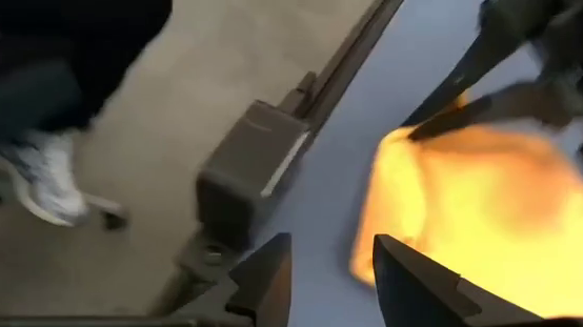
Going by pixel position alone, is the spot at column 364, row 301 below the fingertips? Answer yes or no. Yes.
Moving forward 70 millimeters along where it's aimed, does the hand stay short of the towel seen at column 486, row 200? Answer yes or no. yes
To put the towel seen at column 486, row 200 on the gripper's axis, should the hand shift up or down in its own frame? The gripper should go down.
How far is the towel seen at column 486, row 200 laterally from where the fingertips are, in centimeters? Something like 10.2 centimeters to the right.
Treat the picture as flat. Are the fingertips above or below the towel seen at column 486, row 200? The fingertips appear below the towel seen at column 486, row 200 in the picture.
